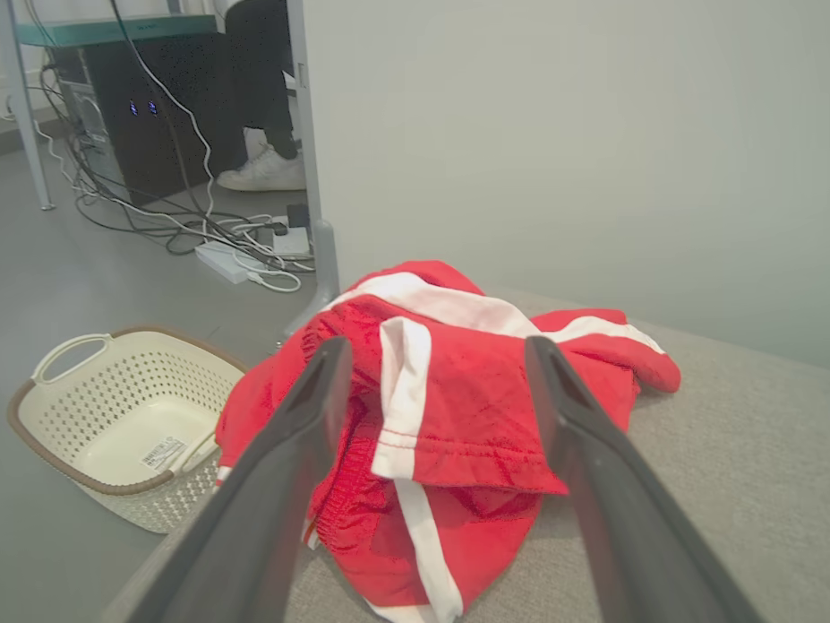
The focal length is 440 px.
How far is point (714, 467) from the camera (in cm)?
27.8
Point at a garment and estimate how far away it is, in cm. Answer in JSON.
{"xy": [454, 425], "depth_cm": 18.0}
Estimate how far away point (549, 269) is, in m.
0.728
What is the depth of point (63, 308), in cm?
91.0
